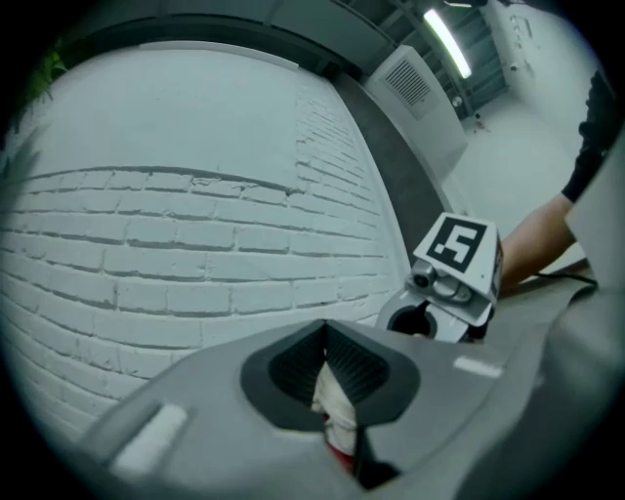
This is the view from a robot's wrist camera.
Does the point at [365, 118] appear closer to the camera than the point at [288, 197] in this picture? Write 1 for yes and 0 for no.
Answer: 0
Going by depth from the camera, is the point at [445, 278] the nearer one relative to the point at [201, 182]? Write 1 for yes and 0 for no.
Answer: 1
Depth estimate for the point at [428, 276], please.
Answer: 5.0 inches
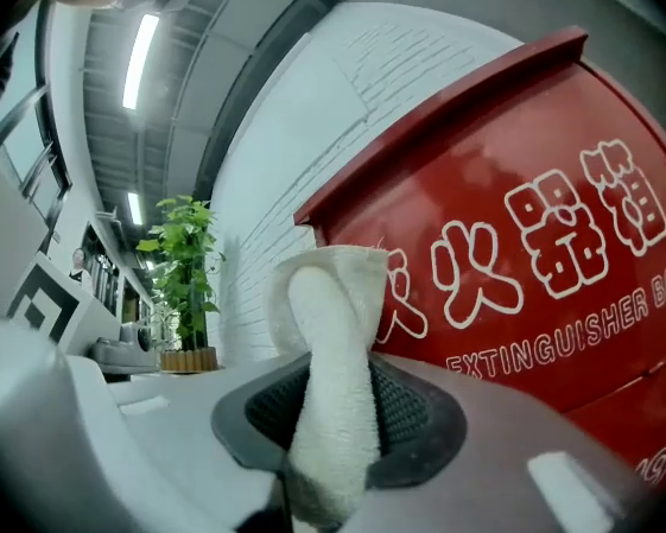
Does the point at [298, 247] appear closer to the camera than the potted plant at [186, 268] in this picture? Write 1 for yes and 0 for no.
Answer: 1
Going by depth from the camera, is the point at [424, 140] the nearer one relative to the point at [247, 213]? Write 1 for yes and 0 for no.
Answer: 1
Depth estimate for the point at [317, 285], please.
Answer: 4.6 inches
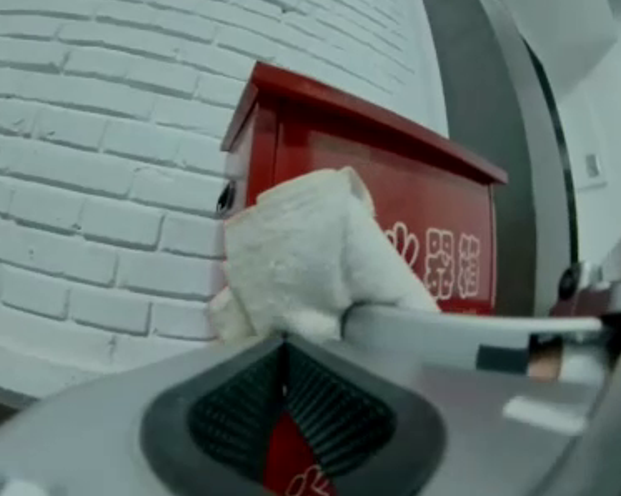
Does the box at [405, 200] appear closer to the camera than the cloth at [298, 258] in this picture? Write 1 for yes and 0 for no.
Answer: 0
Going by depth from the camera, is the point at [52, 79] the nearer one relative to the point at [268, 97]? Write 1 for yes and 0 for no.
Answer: 0
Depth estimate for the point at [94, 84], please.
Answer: 10.1 inches
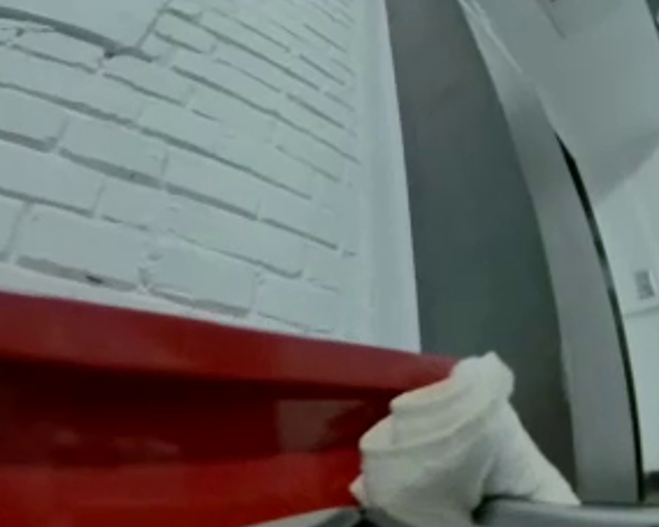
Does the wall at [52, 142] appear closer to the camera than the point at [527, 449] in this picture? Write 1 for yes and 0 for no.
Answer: 0
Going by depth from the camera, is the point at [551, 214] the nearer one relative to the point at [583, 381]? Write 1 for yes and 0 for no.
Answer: 0
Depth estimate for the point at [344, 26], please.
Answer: 31.2 inches
